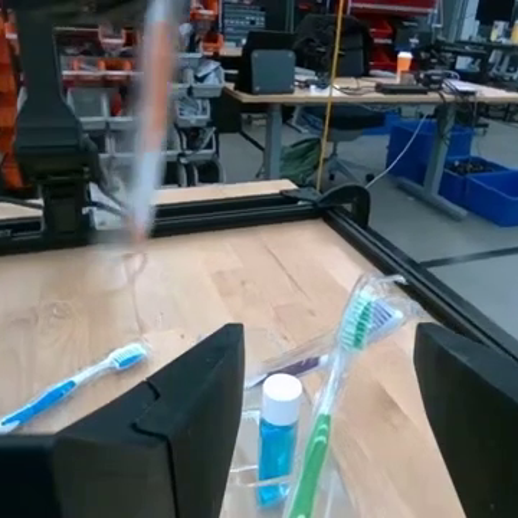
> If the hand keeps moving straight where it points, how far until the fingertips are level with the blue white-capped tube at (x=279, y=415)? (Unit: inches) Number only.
4.6
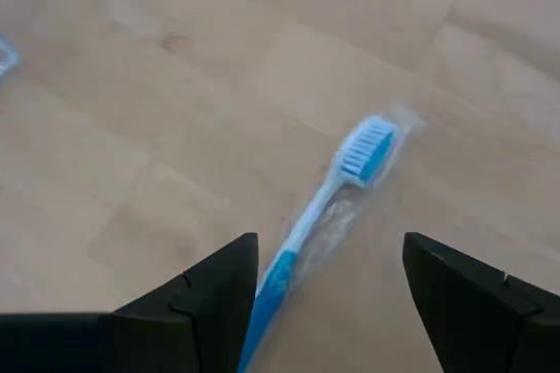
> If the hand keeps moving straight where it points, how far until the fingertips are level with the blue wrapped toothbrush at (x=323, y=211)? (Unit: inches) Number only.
1.0
